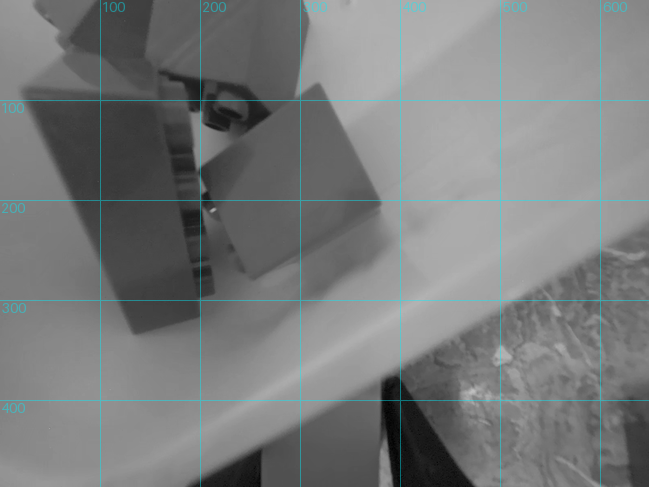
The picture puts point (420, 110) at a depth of 9 centimeters.
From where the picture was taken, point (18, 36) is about 10 centimeters away.
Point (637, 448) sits 8 centimeters from the camera.
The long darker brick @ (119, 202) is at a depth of 6 centimeters.
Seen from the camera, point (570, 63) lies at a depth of 8 centimeters.
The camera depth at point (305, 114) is 6 centimeters.
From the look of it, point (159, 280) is 7 centimeters from the camera.
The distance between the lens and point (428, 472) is 6 centimeters.
